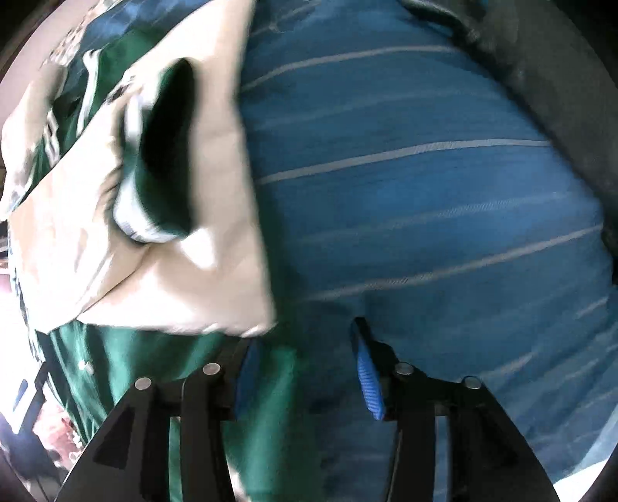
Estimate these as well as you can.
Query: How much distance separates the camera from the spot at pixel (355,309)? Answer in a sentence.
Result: In this image, the depth of the spot at pixel (355,309) is roughly 129 millimetres.
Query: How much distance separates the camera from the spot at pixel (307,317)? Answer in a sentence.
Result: In this image, the depth of the spot at pixel (307,317) is roughly 132 millimetres.
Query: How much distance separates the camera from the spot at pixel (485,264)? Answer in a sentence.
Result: In this image, the depth of the spot at pixel (485,264) is roughly 118 millimetres.
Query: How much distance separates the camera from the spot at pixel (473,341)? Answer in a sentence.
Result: In this image, the depth of the spot at pixel (473,341) is roughly 118 millimetres.
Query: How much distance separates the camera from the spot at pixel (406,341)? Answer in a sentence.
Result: In this image, the depth of the spot at pixel (406,341) is roughly 128 millimetres.
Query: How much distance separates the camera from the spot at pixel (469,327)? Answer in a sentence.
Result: In this image, the depth of the spot at pixel (469,327) is roughly 119 millimetres.
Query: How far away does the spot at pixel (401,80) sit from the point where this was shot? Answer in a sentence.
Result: The photo places the spot at pixel (401,80) at a depth of 105 millimetres.
